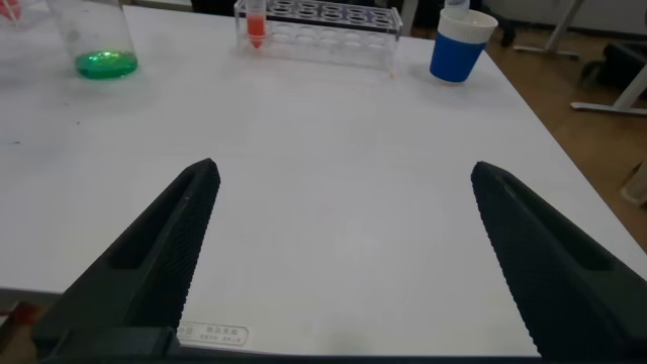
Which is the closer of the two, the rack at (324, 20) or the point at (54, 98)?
point at (54, 98)
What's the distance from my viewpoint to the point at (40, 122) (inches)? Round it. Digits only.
14
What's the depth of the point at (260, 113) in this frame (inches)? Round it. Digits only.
16
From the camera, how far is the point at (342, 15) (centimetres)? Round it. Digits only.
50
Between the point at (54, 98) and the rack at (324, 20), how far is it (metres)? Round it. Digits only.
0.37
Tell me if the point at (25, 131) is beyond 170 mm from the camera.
Yes
